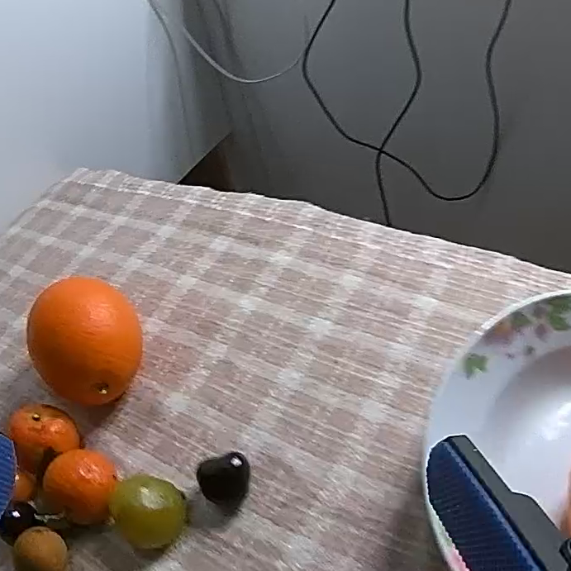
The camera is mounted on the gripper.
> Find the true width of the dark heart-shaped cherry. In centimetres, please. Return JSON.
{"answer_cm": 2.4}
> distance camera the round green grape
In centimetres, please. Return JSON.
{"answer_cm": 20.7}
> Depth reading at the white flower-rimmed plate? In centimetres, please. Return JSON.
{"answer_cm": 21.0}
